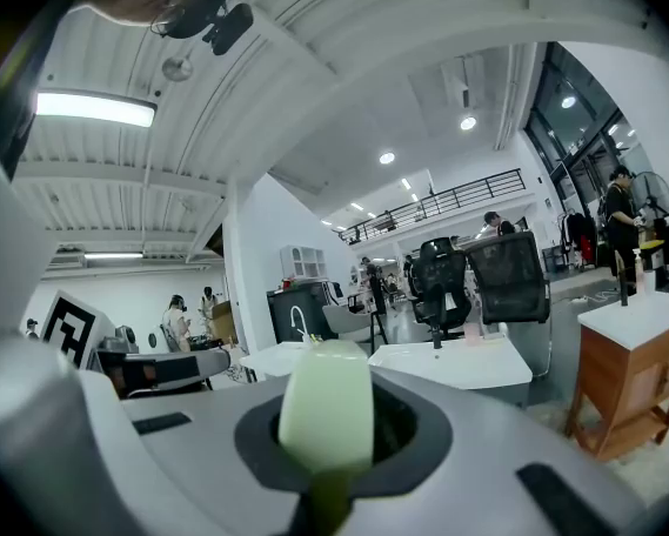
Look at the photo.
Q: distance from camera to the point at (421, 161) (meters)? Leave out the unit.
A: 5.580
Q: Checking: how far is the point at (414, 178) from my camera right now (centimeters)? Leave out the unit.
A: 612.5
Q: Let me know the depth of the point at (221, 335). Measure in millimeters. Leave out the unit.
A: 2348
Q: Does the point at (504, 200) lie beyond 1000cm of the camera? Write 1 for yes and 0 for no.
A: 0
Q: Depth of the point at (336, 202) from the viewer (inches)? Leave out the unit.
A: 293.3
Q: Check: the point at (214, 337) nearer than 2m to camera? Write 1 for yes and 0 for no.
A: 0
